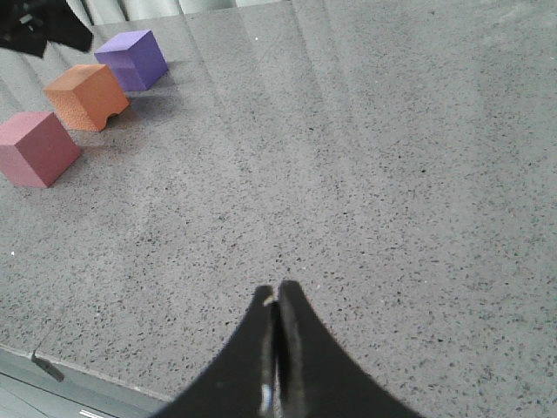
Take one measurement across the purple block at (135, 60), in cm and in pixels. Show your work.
True size ~ 7.7 cm
Edges: (116, 36), (153, 82)
Size in pixels = sqrt((153 - 116)**2 + (82 - 36)**2) = 59 px
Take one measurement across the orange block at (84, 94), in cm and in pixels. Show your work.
True size ~ 8.0 cm
Edges: (69, 70), (105, 125)
Size in pixels = sqrt((105 - 69)**2 + (125 - 70)**2) = 66 px
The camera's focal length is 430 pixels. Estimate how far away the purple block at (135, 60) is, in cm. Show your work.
Depth = focal length * true size / size in pixels = 430 * 7.7 / 59 = 56.1 cm
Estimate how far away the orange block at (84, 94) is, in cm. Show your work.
Depth = focal length * true size / size in pixels = 430 * 8.0 / 66 = 52.1 cm
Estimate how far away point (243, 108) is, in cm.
49.0
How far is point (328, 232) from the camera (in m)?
0.321
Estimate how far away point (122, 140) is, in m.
0.504
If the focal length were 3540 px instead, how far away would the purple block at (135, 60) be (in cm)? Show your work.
Depth = focal length * true size / size in pixels = 3540 * 7.7 / 59 = 462.0 cm
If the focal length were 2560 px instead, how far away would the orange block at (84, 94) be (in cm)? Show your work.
Depth = focal length * true size / size in pixels = 2560 * 8.0 / 66 = 310.3 cm
